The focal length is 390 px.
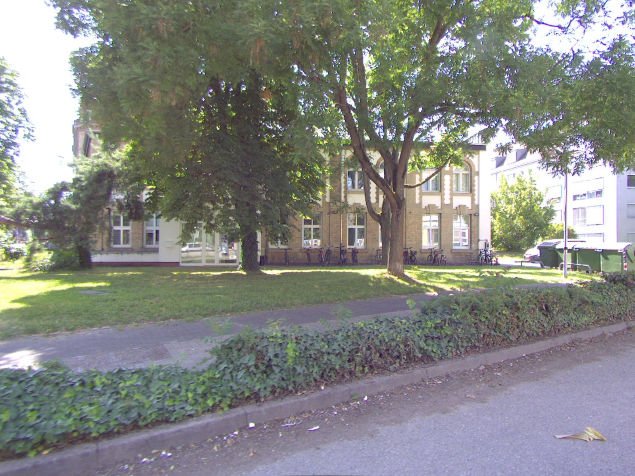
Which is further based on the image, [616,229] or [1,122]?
[616,229]

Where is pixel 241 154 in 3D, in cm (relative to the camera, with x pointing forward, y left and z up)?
(1294, 249, 265)

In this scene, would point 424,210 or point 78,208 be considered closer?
point 78,208

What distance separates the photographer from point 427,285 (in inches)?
417

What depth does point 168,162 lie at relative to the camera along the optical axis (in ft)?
37.2

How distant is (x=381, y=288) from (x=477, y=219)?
18.6 metres

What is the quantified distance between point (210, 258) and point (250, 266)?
8154 mm

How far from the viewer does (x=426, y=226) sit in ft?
86.5

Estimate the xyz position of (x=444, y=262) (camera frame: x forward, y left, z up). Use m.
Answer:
(21.03, -6.90, -1.27)

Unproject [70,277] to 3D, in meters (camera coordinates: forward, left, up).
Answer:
(13.72, 8.50, -1.30)

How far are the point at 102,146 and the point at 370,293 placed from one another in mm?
8004

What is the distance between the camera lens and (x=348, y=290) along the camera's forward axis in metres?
9.75

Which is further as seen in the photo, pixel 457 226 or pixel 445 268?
pixel 457 226

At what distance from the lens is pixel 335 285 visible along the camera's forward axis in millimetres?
10617

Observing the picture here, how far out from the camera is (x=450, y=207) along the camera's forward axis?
25748 mm

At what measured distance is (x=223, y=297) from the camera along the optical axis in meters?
8.42

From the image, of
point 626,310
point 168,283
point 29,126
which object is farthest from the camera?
point 29,126

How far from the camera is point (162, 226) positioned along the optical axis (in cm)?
2247

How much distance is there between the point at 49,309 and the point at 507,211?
41.7 metres

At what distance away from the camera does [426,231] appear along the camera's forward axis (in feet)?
86.4

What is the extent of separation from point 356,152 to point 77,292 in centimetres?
766

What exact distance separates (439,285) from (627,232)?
4449 cm

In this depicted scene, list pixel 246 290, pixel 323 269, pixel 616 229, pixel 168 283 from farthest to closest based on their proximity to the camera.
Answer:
pixel 616 229, pixel 323 269, pixel 168 283, pixel 246 290
